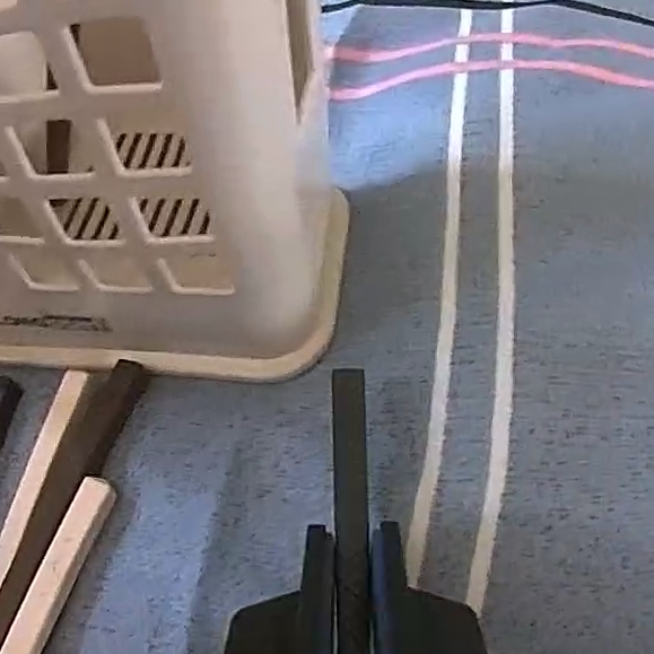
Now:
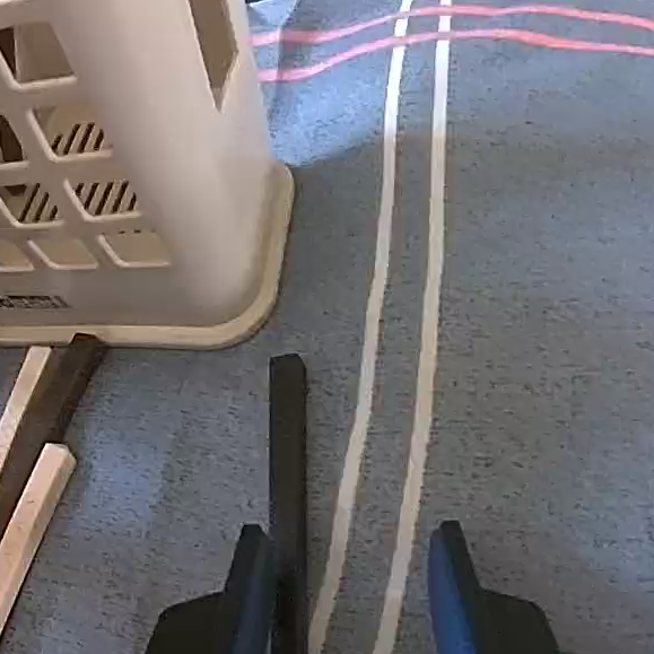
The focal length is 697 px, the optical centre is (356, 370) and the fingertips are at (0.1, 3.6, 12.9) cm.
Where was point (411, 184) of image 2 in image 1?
[477, 218]
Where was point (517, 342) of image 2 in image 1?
[593, 390]
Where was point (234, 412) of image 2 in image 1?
[291, 452]
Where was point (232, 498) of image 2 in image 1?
[289, 543]
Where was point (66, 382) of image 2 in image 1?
[106, 410]
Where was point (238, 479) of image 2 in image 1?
[297, 522]
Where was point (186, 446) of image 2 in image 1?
[240, 487]
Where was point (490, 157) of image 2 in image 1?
[558, 194]
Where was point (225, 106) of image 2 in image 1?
[303, 124]
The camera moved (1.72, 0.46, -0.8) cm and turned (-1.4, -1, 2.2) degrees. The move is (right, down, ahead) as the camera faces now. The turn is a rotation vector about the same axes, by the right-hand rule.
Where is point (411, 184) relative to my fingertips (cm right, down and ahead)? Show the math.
Match in image 1: (477, 218)
Lens distortion: small
Without the rotation = (477, 218) rotated by (1.4, 1, -2.2) degrees = (484, 195)
Disparity in x = 484 - 411 = 73 px
Pixels from centre = 484 - 356 = 128 px
Depth = (focal length · move right - pixels from centre · move ahead) / disparity = (697 · 1.72 - 128 · (-0.8)) / 73 = (1198.84 - (-102.4)) / 73 = 1301.24 / 73 = 17.8 cm
Right of the camera = (x - centre x) · depth / focal length = (411 - 356) · 17.8 / 697 = 1.4 cm
Down from the camera = (y - centre y) · depth / focal length = (184 - 370) · 17.8 / 697 = -4.8 cm
From the fingertips = (right, down, depth) - fingertips = (1.4, -4.8, 17.8) - (0.1, 3.6, 12.9) = (1.3, -8.4, 4.9) cm
Between the fingers? no
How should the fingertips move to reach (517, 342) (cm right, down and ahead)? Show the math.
Match in image 1: (593, 390)
Lens distortion: small
Without the rotation = (593, 390) rotated by (1.4, 1, -2.2) degrees = (607, 364)
Disparity in x = 607 - 517 = 90 px
Pixels from centre = 607 - 356 = 251 px
Depth = (focal length · move right - pixels from centre · move ahead) / disparity = (697 · 1.72 - 251 · (-0.8)) / 90 = (1198.84 - (-200.8)) / 90 = 1399.64 / 90 = 15.6 cm
Right of the camera = (x - centre x) · depth / focal length = (517 - 356) · 15.6 / 697 = 3.6 cm
Down from the camera = (y - centre y) · depth / focal length = (342 - 370) · 15.6 / 697 = -0.6 cm
From the fingertips = (right, down, depth) - fingertips = (3.6, -0.6, 15.6) - (0.1, 3.6, 12.9) = (3.5, -4.2, 2.7) cm
Between the fingers? no
